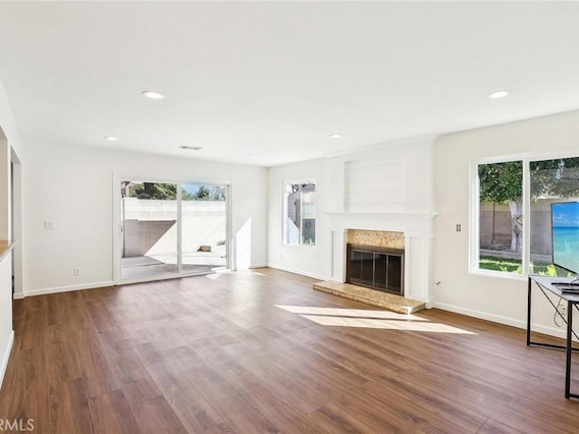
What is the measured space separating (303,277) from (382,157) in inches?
114

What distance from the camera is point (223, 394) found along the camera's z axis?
2.43 m

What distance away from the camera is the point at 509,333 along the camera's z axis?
12.4 feet

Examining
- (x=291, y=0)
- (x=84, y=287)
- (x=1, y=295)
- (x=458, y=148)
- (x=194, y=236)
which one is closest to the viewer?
(x=291, y=0)

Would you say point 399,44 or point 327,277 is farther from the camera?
point 327,277

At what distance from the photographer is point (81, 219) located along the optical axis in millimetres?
5435

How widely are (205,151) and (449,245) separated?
13.8ft

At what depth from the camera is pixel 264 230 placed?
7.95 metres

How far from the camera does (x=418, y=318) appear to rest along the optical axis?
430 centimetres

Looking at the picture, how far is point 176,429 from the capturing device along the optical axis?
2029 millimetres

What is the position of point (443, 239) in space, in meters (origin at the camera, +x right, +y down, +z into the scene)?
(2.14, 0.32, 4.64)

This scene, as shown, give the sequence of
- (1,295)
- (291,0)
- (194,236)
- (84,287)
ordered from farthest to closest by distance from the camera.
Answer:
(194,236) → (84,287) → (1,295) → (291,0)

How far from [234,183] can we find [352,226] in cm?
296

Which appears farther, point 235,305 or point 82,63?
point 235,305

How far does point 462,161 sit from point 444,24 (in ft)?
9.48

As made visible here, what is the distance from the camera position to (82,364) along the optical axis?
285cm

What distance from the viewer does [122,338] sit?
3.42 m

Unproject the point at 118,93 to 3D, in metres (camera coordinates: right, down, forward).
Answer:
(-1.56, -1.13, 2.94)

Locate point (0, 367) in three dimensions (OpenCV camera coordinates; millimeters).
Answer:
(-2300, 1197, 2519)

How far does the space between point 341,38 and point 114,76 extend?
181cm

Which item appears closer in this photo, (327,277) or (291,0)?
(291,0)

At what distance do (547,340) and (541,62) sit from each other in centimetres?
285

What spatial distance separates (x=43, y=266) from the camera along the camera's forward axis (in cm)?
509
